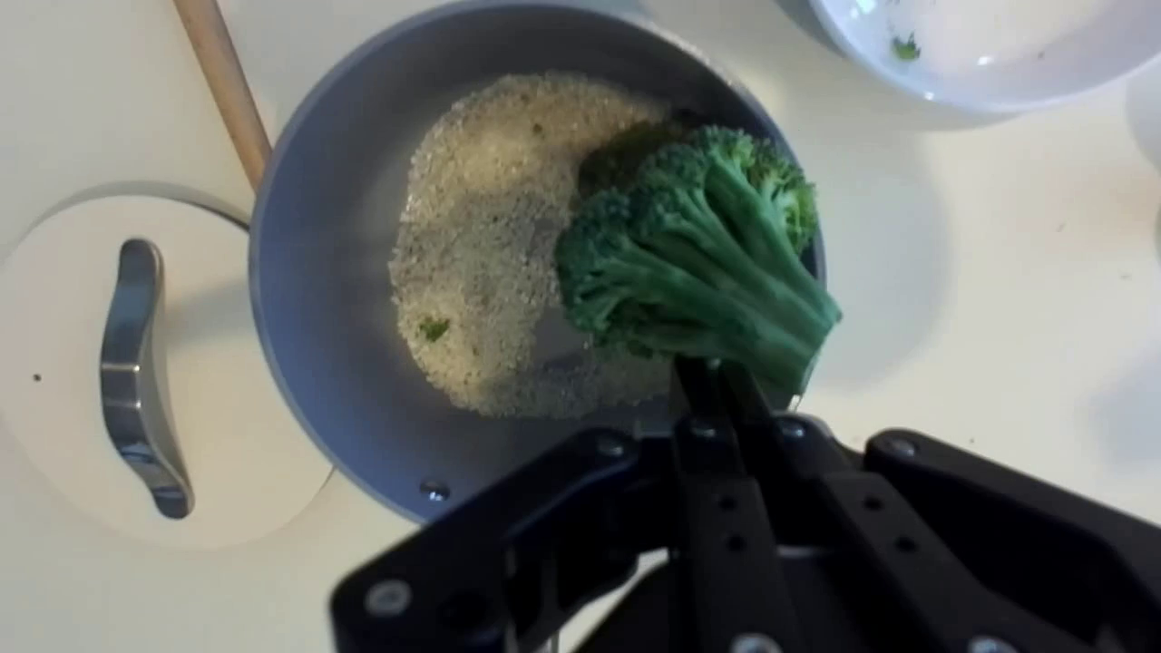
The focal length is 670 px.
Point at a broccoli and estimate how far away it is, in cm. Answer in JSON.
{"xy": [687, 282], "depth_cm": 15.5}
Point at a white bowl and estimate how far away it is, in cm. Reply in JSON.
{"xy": [1013, 53], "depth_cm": 29.7}
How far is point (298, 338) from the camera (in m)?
0.248
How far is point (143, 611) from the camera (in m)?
0.419
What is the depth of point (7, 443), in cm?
38.8
